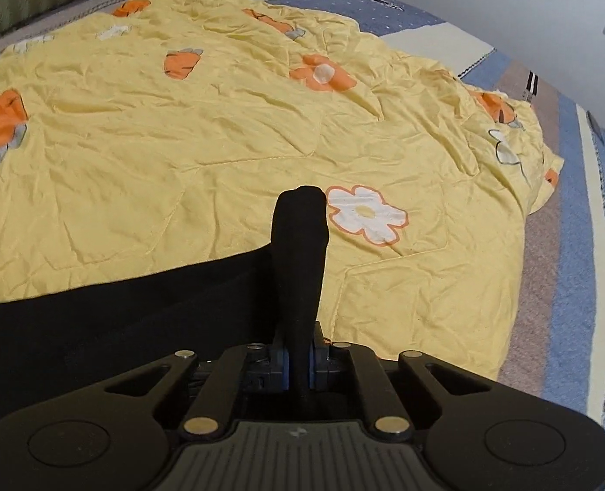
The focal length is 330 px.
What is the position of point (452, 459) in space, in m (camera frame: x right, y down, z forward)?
(0.029, 0.040, 0.047)

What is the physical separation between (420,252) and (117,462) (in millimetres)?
251

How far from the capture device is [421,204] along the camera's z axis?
287 millimetres

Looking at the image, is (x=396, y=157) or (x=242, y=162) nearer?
(x=242, y=162)

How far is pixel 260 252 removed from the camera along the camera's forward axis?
0.217 meters

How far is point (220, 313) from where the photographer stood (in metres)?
0.177

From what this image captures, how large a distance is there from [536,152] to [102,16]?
895mm

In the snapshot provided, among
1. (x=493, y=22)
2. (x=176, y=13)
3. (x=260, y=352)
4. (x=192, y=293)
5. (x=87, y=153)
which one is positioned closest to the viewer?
(x=260, y=352)

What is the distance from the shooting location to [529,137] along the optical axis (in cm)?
43.6

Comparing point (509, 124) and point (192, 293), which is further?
point (509, 124)

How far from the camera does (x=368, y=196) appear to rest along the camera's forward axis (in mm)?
277

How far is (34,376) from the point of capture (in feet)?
0.415

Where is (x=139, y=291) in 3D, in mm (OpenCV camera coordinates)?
(-104, 29, 188)

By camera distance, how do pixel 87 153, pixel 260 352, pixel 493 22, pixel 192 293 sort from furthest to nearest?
1. pixel 493 22
2. pixel 87 153
3. pixel 192 293
4. pixel 260 352

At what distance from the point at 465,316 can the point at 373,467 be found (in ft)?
0.700

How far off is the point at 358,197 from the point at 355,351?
0.635 feet

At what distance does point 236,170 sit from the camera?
0.264m

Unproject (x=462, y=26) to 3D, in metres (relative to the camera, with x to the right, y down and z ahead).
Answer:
(0.801, -1.097, 1.207)

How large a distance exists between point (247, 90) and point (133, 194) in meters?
0.181

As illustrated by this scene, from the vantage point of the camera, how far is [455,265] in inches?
10.03

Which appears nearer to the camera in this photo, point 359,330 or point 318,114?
point 359,330

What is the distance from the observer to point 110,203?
0.227 meters

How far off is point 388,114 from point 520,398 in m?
0.375
